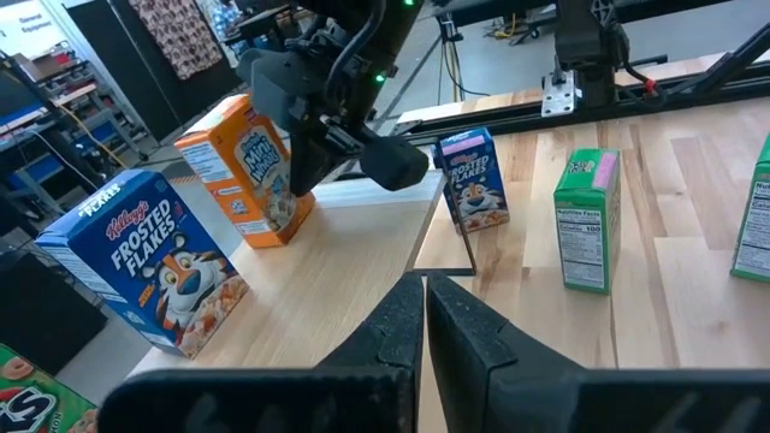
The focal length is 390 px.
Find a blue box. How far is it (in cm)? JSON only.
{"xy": [129, 241], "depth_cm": 24.7}
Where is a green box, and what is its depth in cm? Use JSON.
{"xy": [586, 194], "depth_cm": 32.1}
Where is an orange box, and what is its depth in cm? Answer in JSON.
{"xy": [231, 146], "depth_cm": 32.2}
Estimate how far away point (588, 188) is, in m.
0.321
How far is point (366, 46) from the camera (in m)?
0.285
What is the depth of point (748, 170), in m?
0.442
